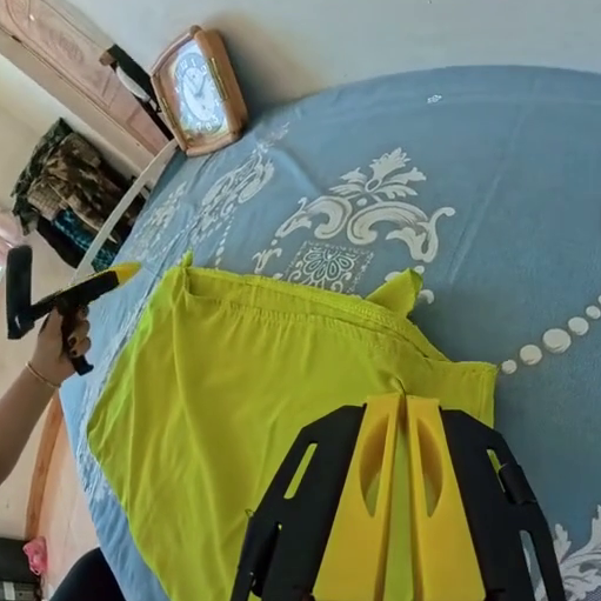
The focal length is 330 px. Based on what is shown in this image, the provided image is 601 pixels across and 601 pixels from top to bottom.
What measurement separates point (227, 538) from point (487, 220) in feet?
1.242

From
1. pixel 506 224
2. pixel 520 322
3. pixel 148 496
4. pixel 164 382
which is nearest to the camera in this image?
pixel 520 322

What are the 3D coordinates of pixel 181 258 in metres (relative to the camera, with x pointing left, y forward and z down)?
(0.235, 0.662, -0.091)

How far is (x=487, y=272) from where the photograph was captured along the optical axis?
245mm

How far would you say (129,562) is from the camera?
32.5 centimetres

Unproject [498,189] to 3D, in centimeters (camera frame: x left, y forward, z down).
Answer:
(-18.3, 28.7, -12.2)

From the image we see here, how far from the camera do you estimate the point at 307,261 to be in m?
0.395

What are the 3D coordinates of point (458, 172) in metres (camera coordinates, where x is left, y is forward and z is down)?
(-0.160, 0.333, -0.151)

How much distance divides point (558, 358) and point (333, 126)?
1.800 ft

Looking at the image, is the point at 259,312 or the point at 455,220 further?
the point at 259,312

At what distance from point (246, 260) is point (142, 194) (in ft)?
7.045

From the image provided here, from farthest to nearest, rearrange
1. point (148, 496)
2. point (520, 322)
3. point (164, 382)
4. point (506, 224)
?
point (164, 382)
point (148, 496)
point (506, 224)
point (520, 322)

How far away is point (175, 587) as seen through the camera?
25.1 cm

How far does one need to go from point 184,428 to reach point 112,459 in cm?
20.0

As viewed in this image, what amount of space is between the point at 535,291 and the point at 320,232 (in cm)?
26.0

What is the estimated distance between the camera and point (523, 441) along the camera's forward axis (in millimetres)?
157

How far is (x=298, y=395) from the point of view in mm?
282

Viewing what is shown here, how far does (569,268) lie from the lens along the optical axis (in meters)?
0.202

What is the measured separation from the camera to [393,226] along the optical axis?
34.2 centimetres

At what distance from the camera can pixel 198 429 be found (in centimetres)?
33.8

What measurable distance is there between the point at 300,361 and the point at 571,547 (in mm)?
260

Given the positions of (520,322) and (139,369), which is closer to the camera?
(520,322)

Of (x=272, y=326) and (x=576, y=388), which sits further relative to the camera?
(x=272, y=326)
